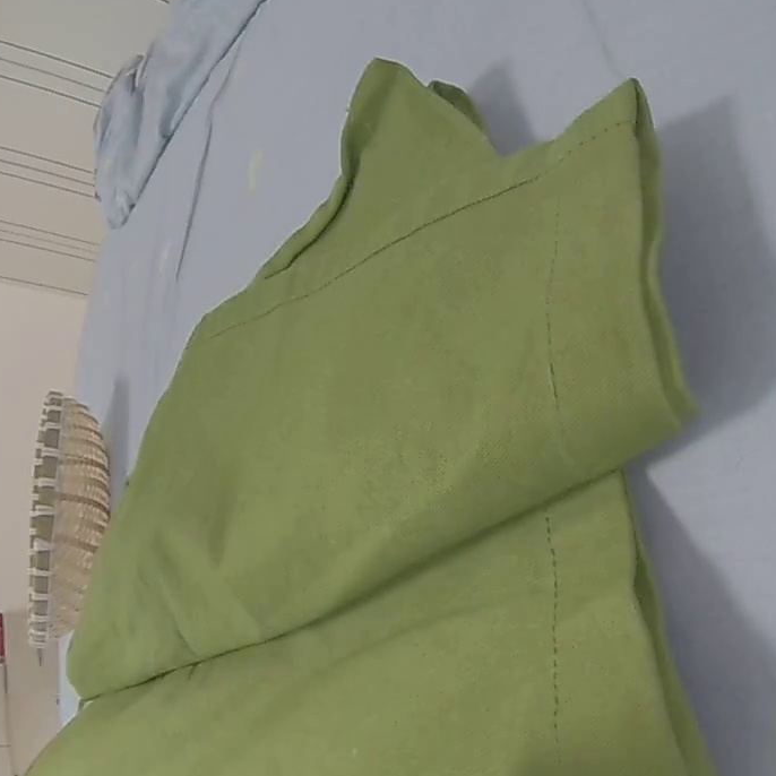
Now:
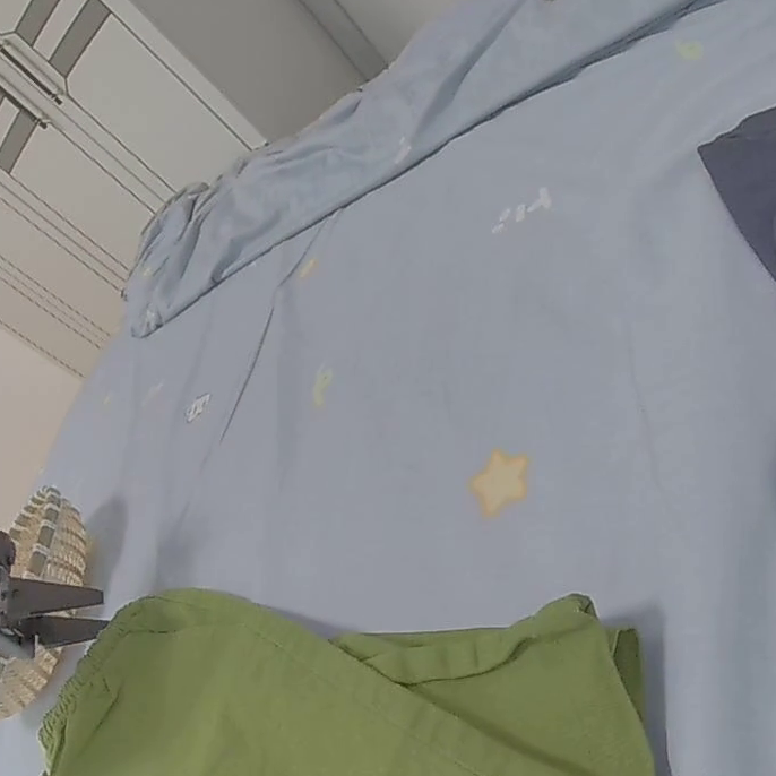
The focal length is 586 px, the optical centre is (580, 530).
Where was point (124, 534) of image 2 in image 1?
[128, 411]
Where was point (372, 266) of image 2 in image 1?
[292, 30]
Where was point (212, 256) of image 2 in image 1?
[156, 113]
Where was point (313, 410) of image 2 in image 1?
[250, 194]
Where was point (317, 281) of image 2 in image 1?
[246, 76]
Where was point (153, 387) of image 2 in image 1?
[133, 263]
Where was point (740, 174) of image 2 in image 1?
out of view
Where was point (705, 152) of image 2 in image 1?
out of view
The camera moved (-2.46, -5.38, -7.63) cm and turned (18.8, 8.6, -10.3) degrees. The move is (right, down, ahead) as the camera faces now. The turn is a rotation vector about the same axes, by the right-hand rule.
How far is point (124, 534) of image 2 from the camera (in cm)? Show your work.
Same point in image 1: (128, 411)
Lens distortion: too large to triangulate
Depth ≈ 50.6 cm
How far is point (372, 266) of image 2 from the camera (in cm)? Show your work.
Same point in image 1: (292, 30)
Lens distortion: too large to triangulate
Depth ≈ 47.8 cm
